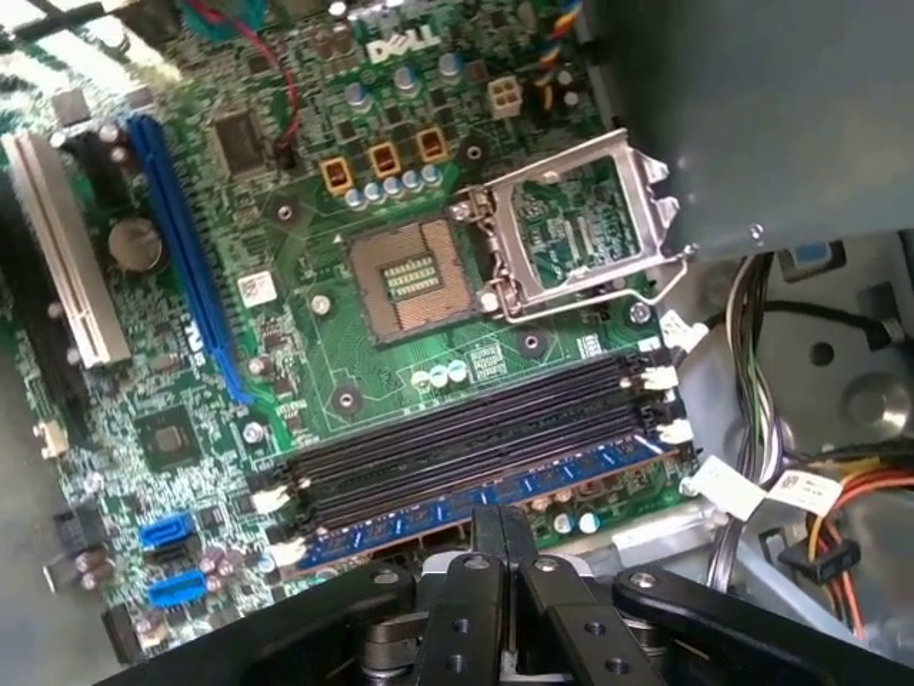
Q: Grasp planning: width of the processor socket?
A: 4.0 centimeters
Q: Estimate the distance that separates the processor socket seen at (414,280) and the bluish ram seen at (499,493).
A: 8.5 centimeters
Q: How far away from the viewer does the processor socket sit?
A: 21.7 centimeters
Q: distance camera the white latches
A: 20.6 centimeters
